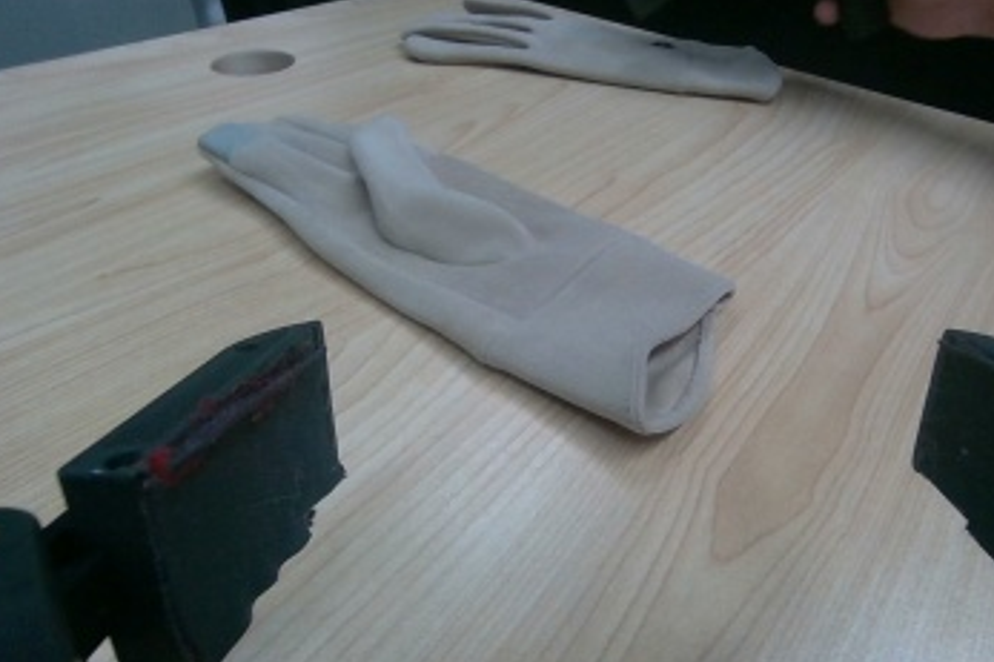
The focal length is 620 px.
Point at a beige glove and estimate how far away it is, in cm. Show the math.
Pixel: (514, 35)
Edge pixels: (420, 23), (776, 67)
Size in pixels = sqrt((776 - 420)^2 + (67 - 23)^2) = 359 px
Actual size ≈ 23.8 cm
Depth = focal length * actual size / size in pixels = 620 * 23.8 / 359 = 41.1 cm
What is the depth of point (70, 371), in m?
0.189
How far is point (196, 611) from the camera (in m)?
0.063
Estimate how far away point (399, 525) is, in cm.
15.6
